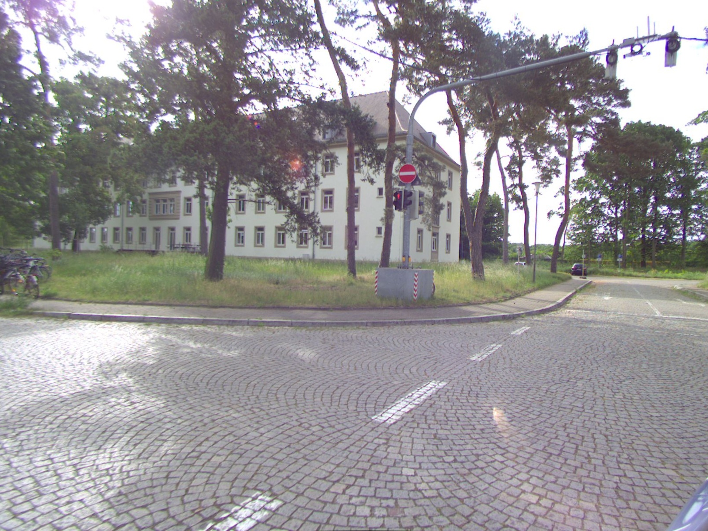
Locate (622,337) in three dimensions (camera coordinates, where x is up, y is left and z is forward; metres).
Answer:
(-1.36, -5.29, 8.51)

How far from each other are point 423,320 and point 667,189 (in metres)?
86.4

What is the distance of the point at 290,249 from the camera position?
45608mm

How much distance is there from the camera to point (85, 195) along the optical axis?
49.1 m

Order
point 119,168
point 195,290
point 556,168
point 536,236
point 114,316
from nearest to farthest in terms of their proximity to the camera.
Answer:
1. point 114,316
2. point 119,168
3. point 195,290
4. point 536,236
5. point 556,168

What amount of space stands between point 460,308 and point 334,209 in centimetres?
3119

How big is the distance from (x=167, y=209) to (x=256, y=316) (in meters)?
50.9

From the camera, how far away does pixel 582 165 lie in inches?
1516

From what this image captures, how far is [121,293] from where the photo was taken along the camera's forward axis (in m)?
12.7

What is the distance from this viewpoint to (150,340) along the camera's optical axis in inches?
287

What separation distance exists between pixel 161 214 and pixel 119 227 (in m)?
9.28

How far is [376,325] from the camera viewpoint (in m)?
10.2

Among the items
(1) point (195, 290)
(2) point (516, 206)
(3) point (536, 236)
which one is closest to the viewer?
(1) point (195, 290)

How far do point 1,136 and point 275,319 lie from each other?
56.0ft

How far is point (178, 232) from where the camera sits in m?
54.9

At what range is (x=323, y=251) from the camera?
43.5m

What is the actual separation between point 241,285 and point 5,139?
13.4 meters

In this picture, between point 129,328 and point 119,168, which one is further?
point 119,168

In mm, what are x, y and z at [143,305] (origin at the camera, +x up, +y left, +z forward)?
(-968, 5372, 11402)

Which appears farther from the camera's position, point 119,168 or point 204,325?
point 119,168

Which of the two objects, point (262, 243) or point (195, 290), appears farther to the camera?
point (262, 243)

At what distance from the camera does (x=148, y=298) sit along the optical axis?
11.8m

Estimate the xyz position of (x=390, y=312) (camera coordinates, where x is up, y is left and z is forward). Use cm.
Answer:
(-118, -97, 1149)
